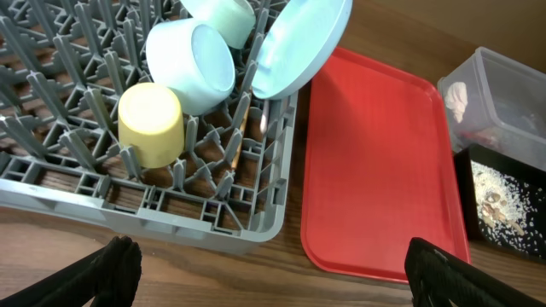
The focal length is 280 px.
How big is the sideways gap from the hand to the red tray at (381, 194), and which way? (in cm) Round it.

right by 18 centimetres

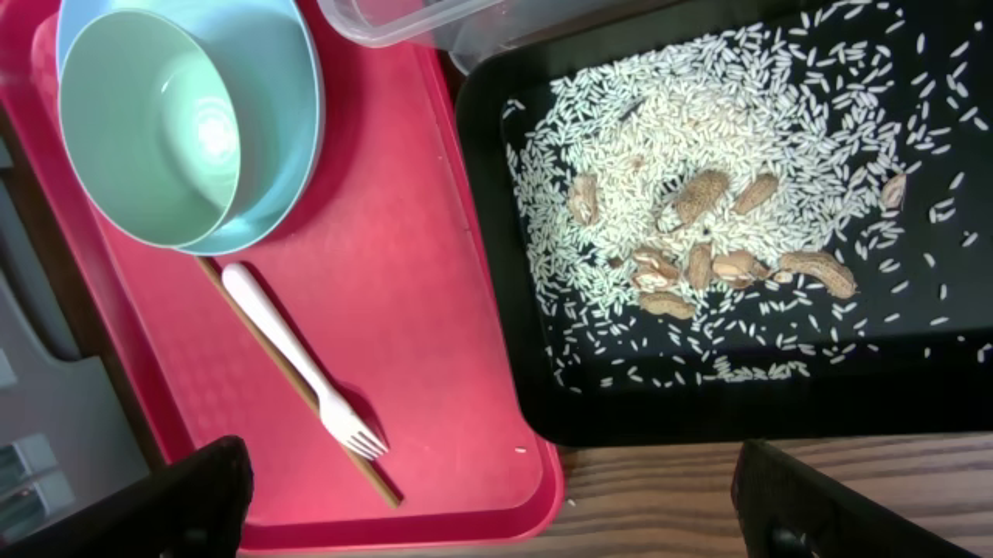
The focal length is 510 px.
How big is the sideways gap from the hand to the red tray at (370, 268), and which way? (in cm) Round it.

left by 7 centimetres

